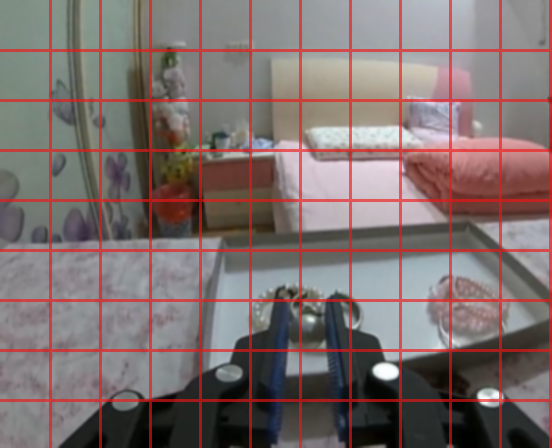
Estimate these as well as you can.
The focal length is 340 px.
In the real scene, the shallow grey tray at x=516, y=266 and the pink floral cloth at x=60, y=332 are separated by 0.50 metres, point to point.
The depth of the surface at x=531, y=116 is 2.26 metres.
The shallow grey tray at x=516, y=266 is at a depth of 0.31 metres.
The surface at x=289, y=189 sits 1.53 metres from the camera.
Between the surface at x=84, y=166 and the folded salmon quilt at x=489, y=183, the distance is 1.74 metres.
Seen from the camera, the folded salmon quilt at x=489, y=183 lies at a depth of 1.12 metres.
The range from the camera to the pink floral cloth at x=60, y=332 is 0.29 metres.
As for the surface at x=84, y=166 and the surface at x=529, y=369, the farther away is the surface at x=84, y=166.
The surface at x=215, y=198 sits 2.09 metres from the camera.
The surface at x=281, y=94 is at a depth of 2.11 metres.
